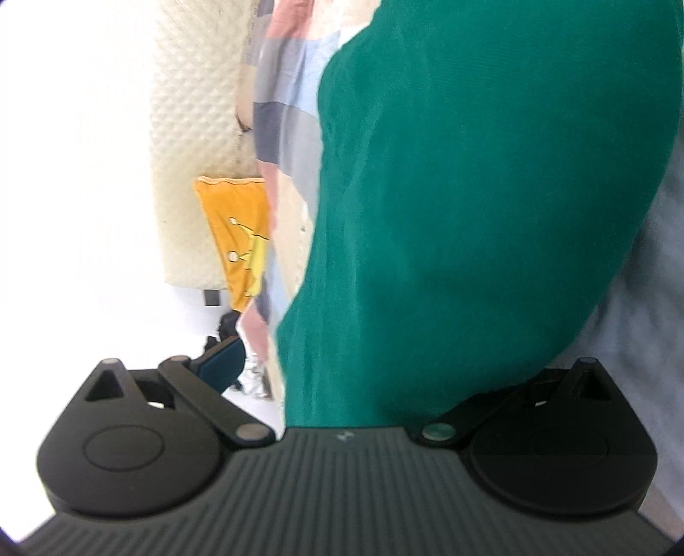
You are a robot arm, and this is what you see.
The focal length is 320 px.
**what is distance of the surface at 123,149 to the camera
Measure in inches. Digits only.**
39.1

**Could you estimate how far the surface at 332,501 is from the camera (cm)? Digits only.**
4.0

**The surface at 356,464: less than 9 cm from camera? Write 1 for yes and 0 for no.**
1

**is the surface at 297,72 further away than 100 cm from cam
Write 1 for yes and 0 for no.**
0

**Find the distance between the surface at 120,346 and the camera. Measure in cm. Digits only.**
149.2

